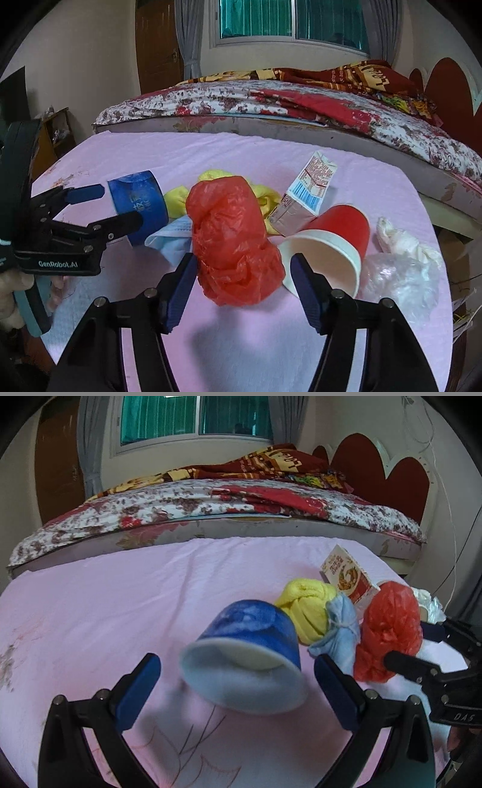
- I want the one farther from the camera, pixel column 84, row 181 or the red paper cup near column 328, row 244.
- pixel column 84, row 181
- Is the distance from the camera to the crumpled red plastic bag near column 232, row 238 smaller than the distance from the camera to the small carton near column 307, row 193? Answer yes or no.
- yes
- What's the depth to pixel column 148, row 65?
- 1606mm
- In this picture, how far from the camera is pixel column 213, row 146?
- 371mm
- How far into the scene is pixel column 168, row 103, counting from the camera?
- 492mm
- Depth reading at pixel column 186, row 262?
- 98mm
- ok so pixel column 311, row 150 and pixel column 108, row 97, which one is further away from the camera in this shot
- pixel column 108, row 97
